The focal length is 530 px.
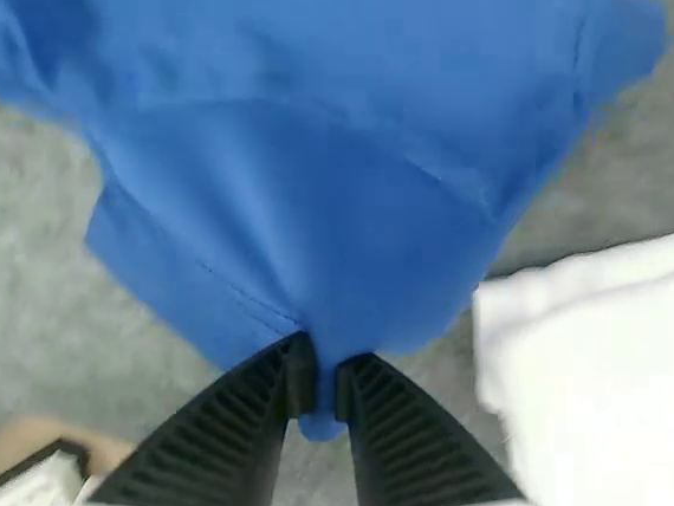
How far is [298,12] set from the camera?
18.3 centimetres

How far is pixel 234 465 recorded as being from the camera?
89 mm

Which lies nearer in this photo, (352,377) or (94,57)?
(352,377)

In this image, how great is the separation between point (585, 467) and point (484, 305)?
0.09 meters

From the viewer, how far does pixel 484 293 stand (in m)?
0.22

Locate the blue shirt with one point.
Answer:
[324, 192]

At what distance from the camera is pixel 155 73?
0.621 ft

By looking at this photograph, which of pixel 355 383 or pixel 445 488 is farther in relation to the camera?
pixel 355 383

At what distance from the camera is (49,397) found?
0.835 feet

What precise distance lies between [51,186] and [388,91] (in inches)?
5.48

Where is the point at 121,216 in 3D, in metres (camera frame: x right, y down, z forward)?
(-0.084, -0.014, 0.212)

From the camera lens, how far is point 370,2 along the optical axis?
18.1 centimetres

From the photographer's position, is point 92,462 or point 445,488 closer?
point 445,488

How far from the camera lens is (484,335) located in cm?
22.5

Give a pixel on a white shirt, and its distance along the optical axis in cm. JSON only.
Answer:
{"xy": [606, 370], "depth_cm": 22.3}

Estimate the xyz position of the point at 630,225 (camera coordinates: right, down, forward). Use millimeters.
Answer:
(125, -12, 224)

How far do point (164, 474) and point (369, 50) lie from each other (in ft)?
0.49

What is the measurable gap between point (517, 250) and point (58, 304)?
20.1 cm

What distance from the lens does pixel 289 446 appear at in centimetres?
26.4
